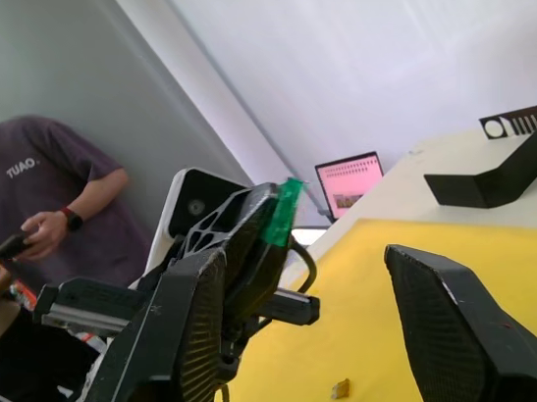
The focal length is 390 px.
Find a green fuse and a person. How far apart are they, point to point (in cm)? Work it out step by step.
Green fuse: pixel (282, 211), depth ≈ 11.7 cm
Person: pixel (17, 207), depth ≈ 107.1 cm
Difference across the image ≈ 71.3 cm
Depth difference = 107.1 - 11.7 = 95.4 cm
Distance = √(difference across the image² + depth difference²) = √(71.3² + 95.4²) = 119.1 cm
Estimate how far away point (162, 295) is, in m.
0.071
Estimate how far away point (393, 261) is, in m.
0.102
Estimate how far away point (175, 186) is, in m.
0.203
